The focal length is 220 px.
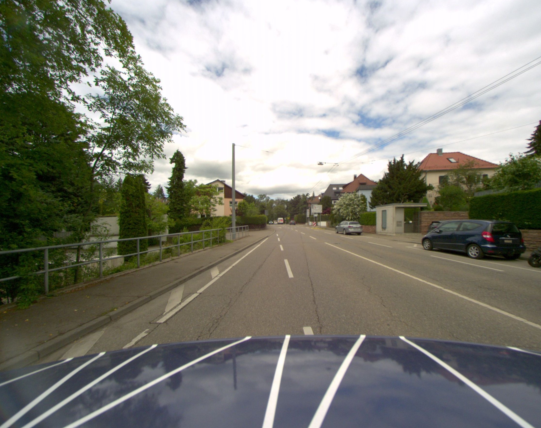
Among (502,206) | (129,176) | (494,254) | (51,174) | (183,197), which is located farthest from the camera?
(183,197)

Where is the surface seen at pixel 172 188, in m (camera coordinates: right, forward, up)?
(-12.60, 30.50, 3.28)

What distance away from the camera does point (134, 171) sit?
6.66 metres

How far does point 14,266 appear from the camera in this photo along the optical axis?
4.66m

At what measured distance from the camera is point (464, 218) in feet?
60.2

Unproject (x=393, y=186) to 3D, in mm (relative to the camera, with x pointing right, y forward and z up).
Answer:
(15912, 27510, 3523)

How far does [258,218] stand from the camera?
3314 cm

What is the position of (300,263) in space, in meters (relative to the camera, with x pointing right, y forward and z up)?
(1.24, 8.63, -1.97)

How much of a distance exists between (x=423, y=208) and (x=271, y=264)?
61.5 ft

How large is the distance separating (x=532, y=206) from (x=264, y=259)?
12192 mm

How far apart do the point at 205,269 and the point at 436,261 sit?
8949 millimetres

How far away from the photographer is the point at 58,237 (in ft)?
17.6

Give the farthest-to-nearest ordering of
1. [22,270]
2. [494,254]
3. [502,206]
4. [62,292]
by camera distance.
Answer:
[502,206] > [494,254] > [62,292] > [22,270]

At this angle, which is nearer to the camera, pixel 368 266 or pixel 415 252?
pixel 368 266

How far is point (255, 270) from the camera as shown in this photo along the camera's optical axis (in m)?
7.71

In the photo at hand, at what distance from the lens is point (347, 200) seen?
31239mm

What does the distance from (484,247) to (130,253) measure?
18859 millimetres

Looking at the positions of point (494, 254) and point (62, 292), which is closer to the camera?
point (62, 292)

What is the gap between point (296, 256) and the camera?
10.3 metres

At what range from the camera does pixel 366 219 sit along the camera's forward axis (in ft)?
83.2

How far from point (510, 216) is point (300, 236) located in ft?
50.9

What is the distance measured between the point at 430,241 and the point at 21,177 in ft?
46.1
